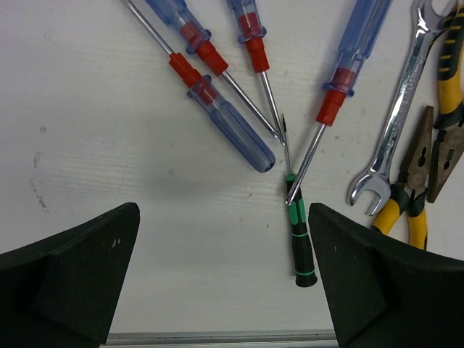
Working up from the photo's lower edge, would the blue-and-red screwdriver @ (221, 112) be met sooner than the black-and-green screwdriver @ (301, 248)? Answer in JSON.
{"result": "no"}
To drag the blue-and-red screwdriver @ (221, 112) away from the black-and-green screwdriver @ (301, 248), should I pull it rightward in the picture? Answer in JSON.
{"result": "no"}
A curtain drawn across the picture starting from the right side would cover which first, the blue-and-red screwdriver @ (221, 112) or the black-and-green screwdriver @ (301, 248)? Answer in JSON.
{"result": "the black-and-green screwdriver"}
